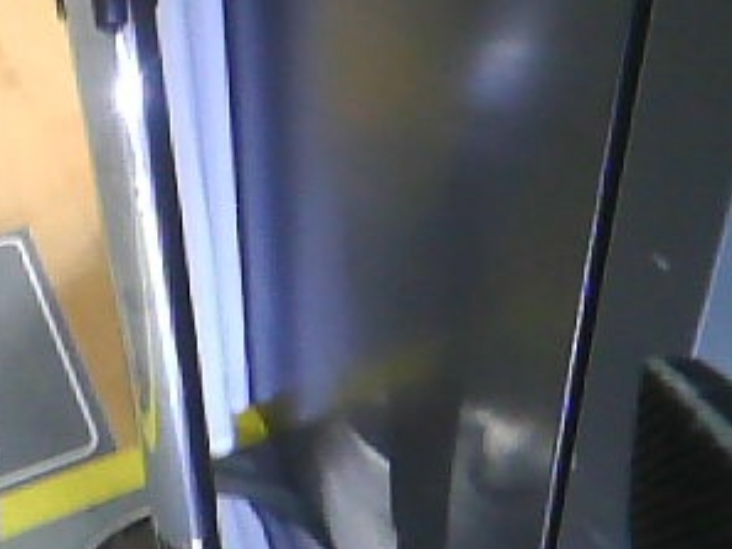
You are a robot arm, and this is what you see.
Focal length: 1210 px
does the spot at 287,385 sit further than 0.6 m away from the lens Yes.
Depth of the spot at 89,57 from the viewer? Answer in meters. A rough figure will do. 0.78 m.
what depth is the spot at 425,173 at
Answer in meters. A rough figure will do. 0.80 m.
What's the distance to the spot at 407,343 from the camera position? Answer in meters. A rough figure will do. 0.93 m.
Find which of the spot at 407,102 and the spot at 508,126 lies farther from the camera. The spot at 407,102.
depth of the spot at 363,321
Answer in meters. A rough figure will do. 1.01 m.
